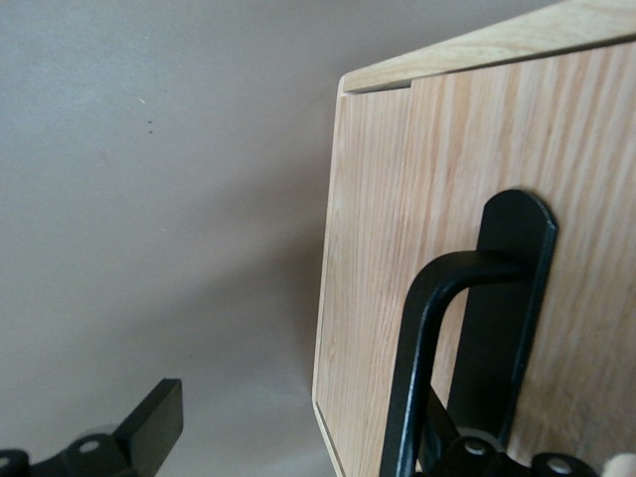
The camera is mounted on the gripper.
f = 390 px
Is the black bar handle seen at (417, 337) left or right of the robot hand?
Right
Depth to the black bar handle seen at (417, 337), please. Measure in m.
Approximately 0.126 metres
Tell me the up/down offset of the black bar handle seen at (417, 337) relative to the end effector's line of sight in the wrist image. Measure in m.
Up: 0.028 metres
